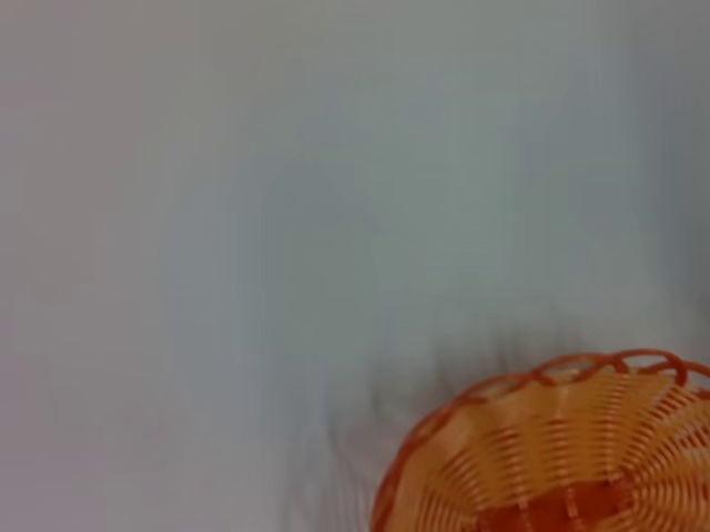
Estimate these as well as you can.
Say the depth of the point at <351, 481>. -> 28.6cm
How far off is the point at <212, 392> from the point at <394, 82>? -> 15.8cm
Guess how far the point at <340, 102> is from the lens. -> 30.4cm
Say how far the point at <412, 59> is from the point at <650, 443>. -> 19.6cm
The point at <412, 59> is how far from the camera? -> 30.8cm
So how far away from us is the point at <394, 82> in this picture? -> 30.6cm
How far into the scene is the point at <650, 443>, counting from the camera? -> 28.7cm
The point at <212, 392> is less than 70cm from camera, true? -> Yes
